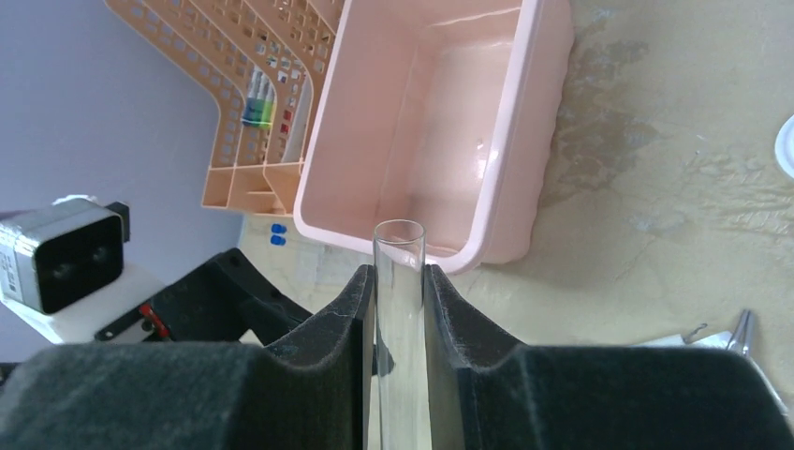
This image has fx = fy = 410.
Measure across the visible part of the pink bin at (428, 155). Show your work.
Actual size ≈ 22.5 cm
Opposite edges: (321, 96), (549, 145)
Apparent size = sqrt((549 - 321)^2 + (145 - 96)^2) = 233 px
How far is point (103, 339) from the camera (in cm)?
19.6
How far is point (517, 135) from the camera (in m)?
0.30
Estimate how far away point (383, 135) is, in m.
0.46
